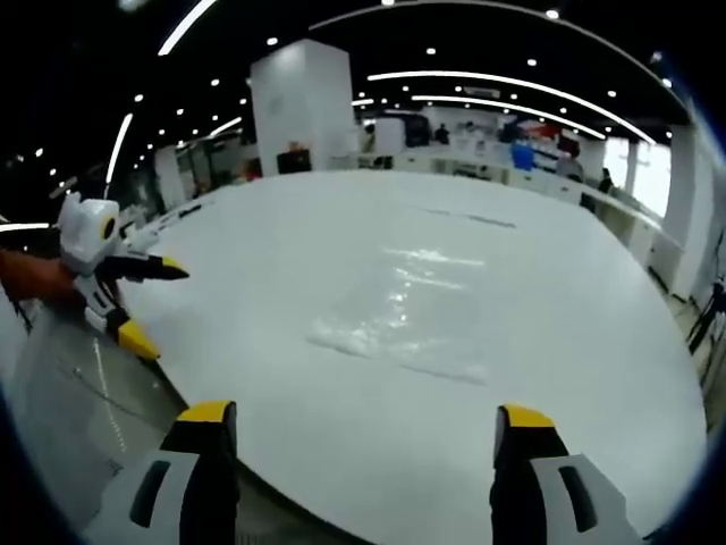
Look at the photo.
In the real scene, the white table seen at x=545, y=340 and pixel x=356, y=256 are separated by 11.3 in, point to point.
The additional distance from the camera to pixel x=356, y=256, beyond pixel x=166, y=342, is 5.5 in.
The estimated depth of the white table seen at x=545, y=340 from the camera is 7.9 in.
